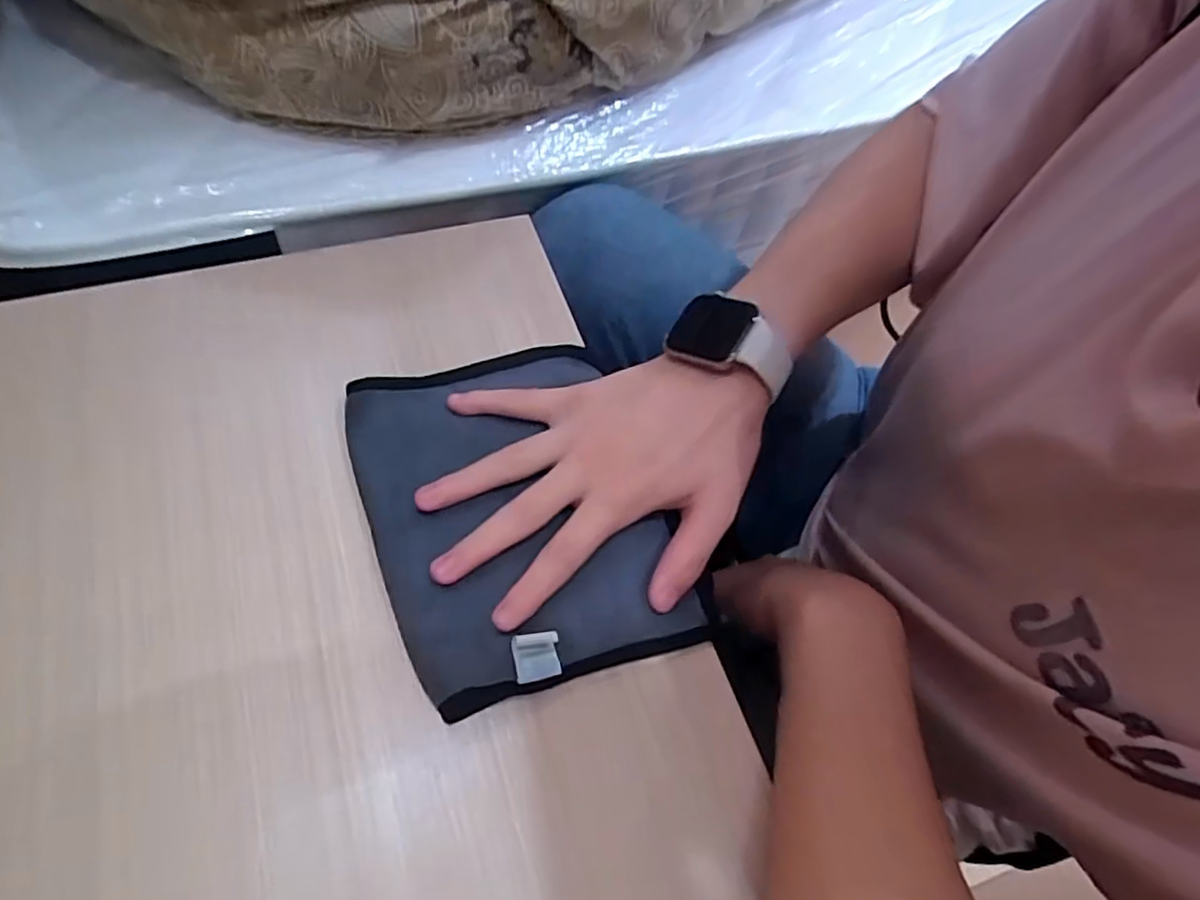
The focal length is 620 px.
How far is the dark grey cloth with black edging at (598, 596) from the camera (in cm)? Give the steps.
Edges: (473, 363), (575, 678)
Actual size ≈ 17.3 cm
Apparent size = √((575 − 473)² + (678 − 363)²) = 331 px
Depth = focal length × actual size / apparent size = 620 × 17.3 / 331 = 32.4 cm
